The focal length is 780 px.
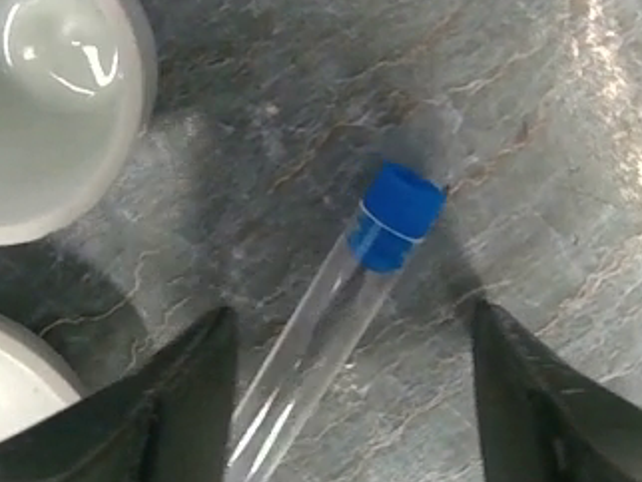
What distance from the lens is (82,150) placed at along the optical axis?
0.125 meters

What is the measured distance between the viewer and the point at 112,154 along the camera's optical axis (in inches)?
4.11

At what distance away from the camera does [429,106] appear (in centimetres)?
13.7

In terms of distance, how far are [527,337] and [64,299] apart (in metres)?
0.087

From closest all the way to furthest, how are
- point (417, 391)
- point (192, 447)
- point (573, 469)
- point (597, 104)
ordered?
point (573, 469) < point (192, 447) < point (597, 104) < point (417, 391)

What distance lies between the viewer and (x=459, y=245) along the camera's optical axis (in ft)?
0.478

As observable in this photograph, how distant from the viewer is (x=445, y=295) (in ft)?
0.489

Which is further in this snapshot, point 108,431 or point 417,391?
point 417,391

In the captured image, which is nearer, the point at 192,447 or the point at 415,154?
the point at 192,447

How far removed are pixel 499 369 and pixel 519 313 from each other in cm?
3.7

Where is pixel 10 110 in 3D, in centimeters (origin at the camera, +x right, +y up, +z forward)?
(-5.2, 2.2, 13.4)

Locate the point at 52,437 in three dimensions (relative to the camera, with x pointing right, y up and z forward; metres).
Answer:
(-0.030, -0.022, 0.090)

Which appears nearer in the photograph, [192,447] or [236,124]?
[192,447]

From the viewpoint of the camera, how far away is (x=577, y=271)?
14.6 centimetres

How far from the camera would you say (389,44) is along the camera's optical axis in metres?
0.134

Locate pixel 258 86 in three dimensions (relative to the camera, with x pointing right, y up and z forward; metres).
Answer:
(-0.011, 0.027, 0.137)

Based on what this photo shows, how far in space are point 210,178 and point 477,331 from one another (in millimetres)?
55

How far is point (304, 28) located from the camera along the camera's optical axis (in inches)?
5.27

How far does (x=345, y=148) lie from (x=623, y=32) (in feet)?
0.171

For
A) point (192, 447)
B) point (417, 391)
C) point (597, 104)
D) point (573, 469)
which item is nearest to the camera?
point (573, 469)

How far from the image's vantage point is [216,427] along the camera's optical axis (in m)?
0.127

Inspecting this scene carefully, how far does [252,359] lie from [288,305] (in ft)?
0.045

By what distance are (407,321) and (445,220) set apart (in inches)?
0.85
